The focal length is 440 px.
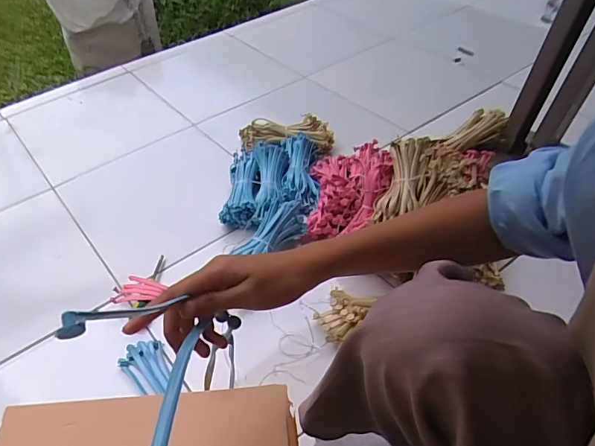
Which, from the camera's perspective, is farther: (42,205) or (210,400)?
(42,205)

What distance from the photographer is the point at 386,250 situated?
1.215ft

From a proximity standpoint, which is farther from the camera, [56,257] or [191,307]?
[56,257]

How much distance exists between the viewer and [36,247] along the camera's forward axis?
51.55 inches

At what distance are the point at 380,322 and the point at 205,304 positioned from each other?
12.8 cm

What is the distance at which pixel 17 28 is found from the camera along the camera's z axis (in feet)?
6.771

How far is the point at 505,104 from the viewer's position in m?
1.264

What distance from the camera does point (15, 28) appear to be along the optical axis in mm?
2068

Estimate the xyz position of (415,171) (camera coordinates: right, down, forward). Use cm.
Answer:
(19.5, -8.4, 76.1)

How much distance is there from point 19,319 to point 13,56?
1.214 metres

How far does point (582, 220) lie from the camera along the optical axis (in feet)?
0.909

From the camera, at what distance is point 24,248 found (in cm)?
129.3

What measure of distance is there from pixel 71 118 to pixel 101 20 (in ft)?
1.443

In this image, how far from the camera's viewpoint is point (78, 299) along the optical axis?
149.6cm

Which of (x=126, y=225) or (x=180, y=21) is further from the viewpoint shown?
(x=180, y=21)

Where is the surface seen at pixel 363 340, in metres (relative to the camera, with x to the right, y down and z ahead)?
(0.050, 0.089, 0.330)

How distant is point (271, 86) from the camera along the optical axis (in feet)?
5.764

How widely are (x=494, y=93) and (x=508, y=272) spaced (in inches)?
35.57

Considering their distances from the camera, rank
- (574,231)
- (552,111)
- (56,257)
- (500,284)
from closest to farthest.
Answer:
(574,231), (500,284), (552,111), (56,257)

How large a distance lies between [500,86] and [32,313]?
5.310 ft

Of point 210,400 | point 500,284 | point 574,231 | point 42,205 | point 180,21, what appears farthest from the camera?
point 180,21

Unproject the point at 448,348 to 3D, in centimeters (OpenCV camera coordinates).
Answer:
(9.6, 8.0, 28.2)

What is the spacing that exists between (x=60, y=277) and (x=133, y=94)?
666 millimetres
